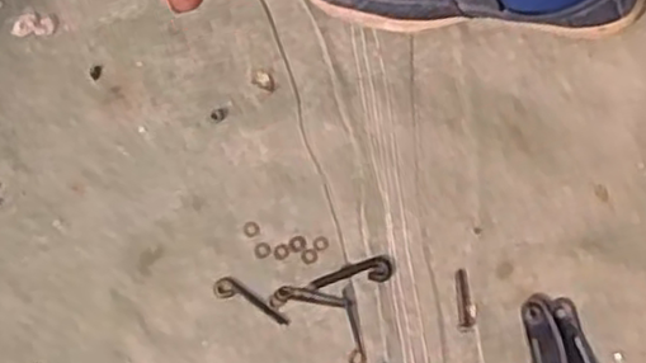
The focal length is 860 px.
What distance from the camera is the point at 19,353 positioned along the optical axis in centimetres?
64.3

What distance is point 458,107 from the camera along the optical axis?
0.695 meters

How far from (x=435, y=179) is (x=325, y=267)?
0.370 feet

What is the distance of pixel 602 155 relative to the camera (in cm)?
68.4

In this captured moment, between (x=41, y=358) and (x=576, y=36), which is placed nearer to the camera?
(x=41, y=358)

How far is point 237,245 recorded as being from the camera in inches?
26.14

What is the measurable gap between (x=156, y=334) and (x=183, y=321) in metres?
0.021

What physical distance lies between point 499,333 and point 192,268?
0.238 meters

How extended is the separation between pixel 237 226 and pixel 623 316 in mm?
303

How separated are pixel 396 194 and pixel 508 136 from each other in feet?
0.340

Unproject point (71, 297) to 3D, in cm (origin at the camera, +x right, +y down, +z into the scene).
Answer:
(-18.8, 8.7, 64.4)

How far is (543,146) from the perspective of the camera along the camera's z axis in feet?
2.261

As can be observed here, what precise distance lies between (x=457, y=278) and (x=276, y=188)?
0.157 m

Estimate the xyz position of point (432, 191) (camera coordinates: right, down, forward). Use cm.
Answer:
(8.7, 0.8, 68.1)

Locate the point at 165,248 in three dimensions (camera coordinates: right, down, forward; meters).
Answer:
(-0.121, 0.051, 0.663)

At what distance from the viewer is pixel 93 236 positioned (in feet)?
2.167

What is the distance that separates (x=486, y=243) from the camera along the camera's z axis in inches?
26.31

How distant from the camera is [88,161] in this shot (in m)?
0.678

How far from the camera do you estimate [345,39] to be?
0.703 m
